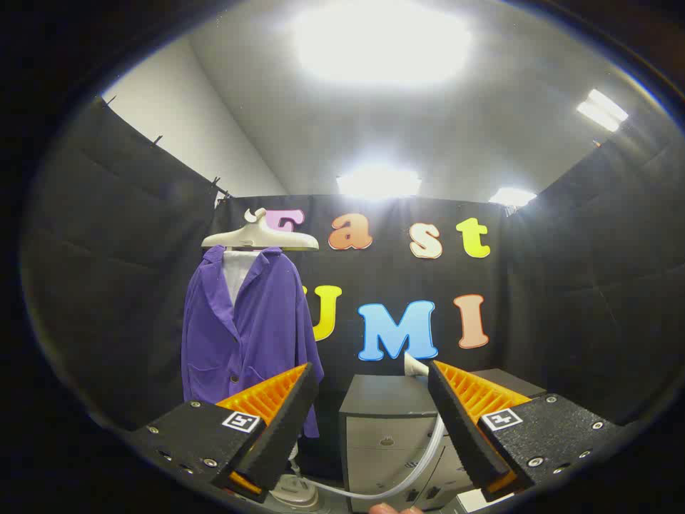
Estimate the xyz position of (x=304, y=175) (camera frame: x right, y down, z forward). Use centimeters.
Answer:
(-57.1, -133.4, 313.6)

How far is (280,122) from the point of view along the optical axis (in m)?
2.173

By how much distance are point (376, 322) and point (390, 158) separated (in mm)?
2436

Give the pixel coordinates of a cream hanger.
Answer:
[259, 235]

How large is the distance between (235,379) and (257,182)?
2.699m

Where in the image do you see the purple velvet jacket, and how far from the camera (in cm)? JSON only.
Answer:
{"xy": [242, 336], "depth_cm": 50.4}

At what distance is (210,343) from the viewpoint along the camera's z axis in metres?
0.512

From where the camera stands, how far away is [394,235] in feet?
3.883

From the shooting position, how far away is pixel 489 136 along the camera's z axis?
191.8 cm

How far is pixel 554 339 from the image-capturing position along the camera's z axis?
659 mm

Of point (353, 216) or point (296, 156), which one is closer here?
point (353, 216)

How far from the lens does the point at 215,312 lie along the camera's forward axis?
0.517m

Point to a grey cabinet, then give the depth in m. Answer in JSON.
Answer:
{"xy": [379, 421], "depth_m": 0.388}

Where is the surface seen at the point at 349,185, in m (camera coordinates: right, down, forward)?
(0.068, -1.055, 2.874)

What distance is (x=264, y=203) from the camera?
142.3 centimetres

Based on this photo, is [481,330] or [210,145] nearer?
[481,330]

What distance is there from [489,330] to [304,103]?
2707 millimetres

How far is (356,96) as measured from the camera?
5.843 ft

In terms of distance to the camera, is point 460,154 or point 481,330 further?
point 460,154

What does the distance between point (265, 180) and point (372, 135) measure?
1491 mm
